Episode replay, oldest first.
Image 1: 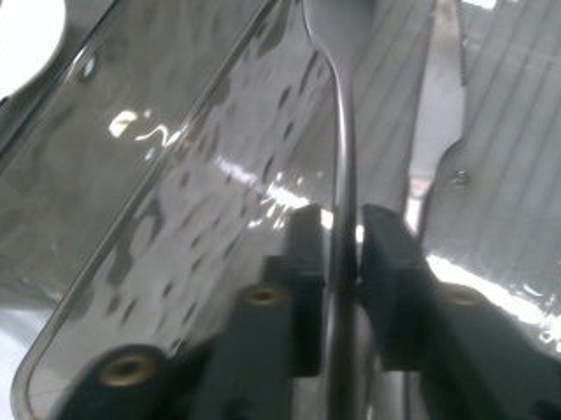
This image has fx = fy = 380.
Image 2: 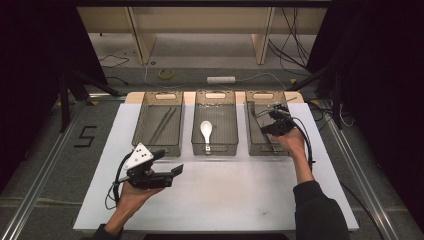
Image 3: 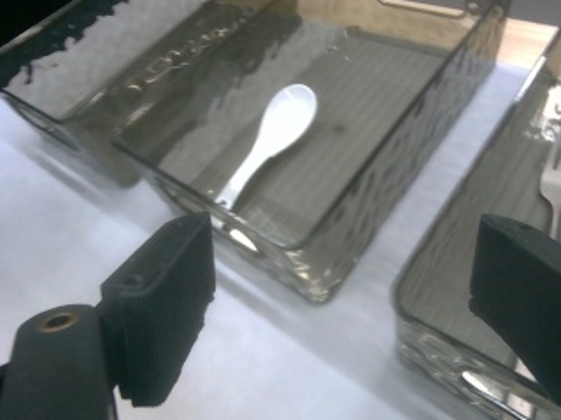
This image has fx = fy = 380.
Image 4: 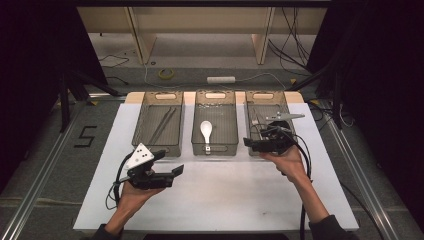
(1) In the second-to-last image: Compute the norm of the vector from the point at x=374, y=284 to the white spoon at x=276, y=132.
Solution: That's roughly 0.139 metres.
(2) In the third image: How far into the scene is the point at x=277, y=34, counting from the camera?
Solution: About 0.311 metres from the camera.
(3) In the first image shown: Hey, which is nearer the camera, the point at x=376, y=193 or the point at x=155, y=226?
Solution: The point at x=155, y=226 is the nearer one.
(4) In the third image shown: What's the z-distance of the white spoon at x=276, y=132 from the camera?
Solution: 0.295 metres.
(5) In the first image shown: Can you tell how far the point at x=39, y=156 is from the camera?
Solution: 0.121 metres, roughly.
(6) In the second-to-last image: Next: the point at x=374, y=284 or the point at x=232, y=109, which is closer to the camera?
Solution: The point at x=374, y=284 is closer to the camera.
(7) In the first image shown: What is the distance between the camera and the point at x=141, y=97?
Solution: The depth is 0.146 metres.
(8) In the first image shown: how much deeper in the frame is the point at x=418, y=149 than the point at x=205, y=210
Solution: The point at x=418, y=149 is 0.035 metres farther back.
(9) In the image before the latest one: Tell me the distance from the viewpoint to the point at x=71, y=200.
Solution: 0.333 metres from the camera.
